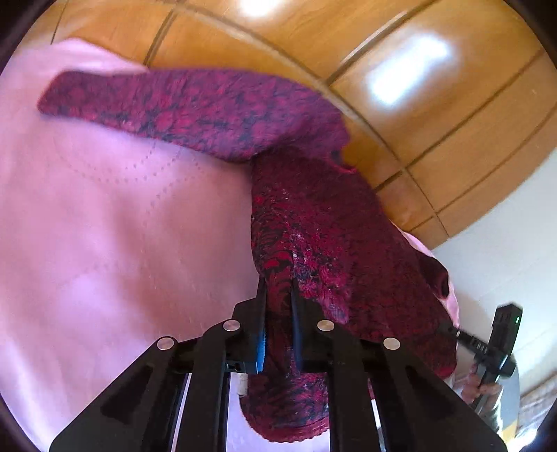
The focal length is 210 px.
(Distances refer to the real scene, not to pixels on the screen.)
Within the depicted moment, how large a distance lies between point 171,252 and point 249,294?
0.069 metres

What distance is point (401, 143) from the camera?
0.519 m

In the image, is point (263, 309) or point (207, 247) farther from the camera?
point (207, 247)

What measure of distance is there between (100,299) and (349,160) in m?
0.633

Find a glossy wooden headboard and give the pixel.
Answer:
(348,52)

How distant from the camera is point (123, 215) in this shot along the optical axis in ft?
0.428

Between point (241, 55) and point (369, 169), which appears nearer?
point (241, 55)

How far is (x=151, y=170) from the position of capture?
0.543 ft

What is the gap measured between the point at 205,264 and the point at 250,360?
0.107 m

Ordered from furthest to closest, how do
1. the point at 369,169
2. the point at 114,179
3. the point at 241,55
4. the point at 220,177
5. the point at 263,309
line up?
the point at 369,169
the point at 241,55
the point at 220,177
the point at 114,179
the point at 263,309

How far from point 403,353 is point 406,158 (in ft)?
2.214

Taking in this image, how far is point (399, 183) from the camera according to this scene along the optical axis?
64.2cm

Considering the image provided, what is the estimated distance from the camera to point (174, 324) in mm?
118

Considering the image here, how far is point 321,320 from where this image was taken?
0.271 feet

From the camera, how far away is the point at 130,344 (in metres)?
0.093

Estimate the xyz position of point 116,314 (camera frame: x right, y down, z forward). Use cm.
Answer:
(-9.9, 5.1, 9.7)

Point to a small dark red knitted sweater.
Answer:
(313, 223)

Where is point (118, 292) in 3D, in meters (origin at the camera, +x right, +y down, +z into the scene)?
(-0.101, 0.038, 0.104)

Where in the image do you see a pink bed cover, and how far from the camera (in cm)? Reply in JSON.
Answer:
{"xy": [104, 226], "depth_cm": 11.7}

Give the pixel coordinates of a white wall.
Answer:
(505,243)

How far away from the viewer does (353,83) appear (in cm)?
39.4
